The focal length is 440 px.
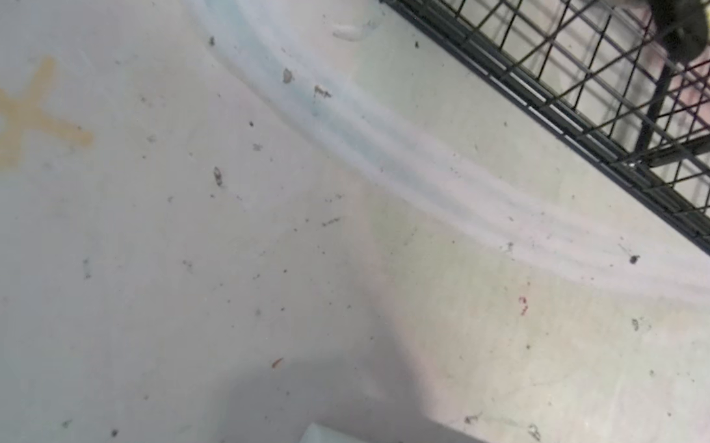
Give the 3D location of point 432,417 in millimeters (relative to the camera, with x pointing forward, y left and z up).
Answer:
(106, -20, -47)

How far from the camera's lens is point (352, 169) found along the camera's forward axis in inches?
4.40

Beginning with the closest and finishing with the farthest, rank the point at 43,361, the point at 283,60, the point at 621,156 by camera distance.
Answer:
the point at 43,361
the point at 283,60
the point at 621,156

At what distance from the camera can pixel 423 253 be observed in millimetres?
114

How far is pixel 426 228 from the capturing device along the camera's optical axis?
0.377 ft

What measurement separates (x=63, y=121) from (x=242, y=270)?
46mm

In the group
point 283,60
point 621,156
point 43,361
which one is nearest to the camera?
point 43,361

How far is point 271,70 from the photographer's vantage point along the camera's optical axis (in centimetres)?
11.0

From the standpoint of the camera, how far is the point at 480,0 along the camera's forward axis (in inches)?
5.08

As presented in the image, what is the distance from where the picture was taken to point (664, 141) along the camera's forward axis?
0.134 metres

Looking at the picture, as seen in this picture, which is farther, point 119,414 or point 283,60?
point 283,60

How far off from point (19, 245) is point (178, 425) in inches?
1.82

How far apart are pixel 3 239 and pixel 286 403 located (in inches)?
2.56

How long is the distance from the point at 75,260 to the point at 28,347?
1.8 centimetres

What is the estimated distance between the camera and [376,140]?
0.115 meters

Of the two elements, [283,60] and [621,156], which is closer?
[283,60]

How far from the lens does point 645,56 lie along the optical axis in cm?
14.6

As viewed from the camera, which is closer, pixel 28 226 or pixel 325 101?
pixel 28 226

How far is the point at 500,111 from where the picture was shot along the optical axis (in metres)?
0.128

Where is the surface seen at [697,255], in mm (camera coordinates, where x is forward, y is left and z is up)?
(144, -114, -11)

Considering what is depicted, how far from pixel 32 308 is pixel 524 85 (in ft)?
0.427

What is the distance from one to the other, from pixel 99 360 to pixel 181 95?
0.056 meters

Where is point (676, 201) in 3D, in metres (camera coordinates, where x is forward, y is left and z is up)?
(0.139, -0.101, 0.005)
